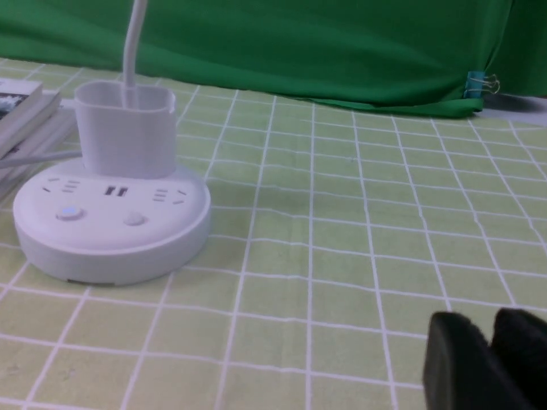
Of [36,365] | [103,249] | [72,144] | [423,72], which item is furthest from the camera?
[423,72]

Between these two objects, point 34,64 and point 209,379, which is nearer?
point 209,379

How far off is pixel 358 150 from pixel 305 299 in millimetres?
250

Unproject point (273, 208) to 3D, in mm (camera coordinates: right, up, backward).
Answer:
(0, -3, -441)

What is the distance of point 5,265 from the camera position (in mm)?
350

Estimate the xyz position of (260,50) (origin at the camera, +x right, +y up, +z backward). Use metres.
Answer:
(-0.016, 0.191, -0.645)

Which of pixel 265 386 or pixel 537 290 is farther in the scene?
pixel 537 290

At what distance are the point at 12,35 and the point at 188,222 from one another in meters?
0.461

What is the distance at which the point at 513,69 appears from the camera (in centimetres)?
66.7

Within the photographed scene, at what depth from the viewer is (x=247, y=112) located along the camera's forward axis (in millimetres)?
610

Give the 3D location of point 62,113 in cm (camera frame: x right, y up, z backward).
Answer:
(-21.4, 9.3, -53.8)

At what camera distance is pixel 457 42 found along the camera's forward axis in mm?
623

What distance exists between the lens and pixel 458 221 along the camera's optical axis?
0.451 meters

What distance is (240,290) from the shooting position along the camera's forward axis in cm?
35.1

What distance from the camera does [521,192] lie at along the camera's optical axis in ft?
1.666

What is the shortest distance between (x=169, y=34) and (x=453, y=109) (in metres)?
0.365

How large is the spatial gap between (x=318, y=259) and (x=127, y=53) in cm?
20.2

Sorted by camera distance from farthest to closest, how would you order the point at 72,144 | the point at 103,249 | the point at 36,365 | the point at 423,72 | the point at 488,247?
the point at 423,72 > the point at 72,144 > the point at 488,247 > the point at 103,249 > the point at 36,365

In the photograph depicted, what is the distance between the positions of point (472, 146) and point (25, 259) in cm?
47.1

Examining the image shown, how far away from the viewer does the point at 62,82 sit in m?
0.626

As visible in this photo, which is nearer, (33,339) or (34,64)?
(33,339)

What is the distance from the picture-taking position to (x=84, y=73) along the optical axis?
65.7cm

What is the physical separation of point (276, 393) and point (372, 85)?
469 mm
